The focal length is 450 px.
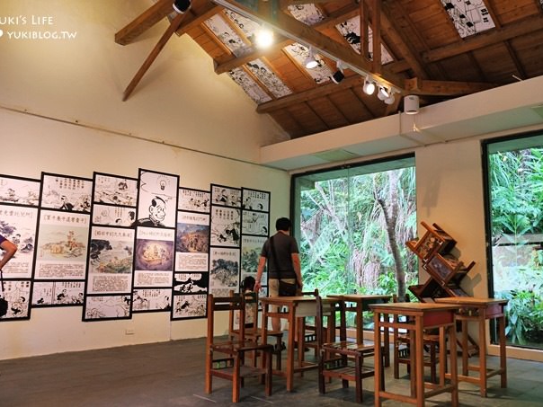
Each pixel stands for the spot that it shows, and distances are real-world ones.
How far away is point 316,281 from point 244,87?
3.60 meters

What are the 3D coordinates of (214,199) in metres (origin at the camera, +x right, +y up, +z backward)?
(-0.90, 0.06, -7.12)

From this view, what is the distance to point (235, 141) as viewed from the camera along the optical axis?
760 cm

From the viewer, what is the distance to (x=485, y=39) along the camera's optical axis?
5381 mm

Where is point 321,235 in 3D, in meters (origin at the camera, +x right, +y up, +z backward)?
(0.88, -0.57, -7.95)

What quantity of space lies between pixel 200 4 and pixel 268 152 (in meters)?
2.65

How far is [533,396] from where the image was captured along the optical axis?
3703mm

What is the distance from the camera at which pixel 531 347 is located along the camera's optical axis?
538cm

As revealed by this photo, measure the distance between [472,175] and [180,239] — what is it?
164 inches

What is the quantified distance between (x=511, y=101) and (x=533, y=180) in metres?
1.18

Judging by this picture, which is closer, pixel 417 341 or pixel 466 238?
pixel 417 341

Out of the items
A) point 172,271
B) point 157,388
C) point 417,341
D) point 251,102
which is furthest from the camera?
point 251,102

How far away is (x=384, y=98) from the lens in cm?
557

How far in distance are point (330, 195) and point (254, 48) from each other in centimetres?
283

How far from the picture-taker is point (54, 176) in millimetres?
5456

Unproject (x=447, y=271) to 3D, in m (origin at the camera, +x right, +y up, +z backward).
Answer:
(2.22, -0.86, -5.67)

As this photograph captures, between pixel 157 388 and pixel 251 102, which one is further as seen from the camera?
pixel 251 102

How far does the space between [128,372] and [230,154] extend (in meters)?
3.99

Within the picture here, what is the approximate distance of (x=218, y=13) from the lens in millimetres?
6242

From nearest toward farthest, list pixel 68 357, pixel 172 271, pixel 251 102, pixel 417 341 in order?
pixel 417 341, pixel 68 357, pixel 172 271, pixel 251 102

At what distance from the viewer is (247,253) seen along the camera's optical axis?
24.6ft

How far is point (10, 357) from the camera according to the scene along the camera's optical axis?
4.95 meters

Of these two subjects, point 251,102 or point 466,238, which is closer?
point 466,238
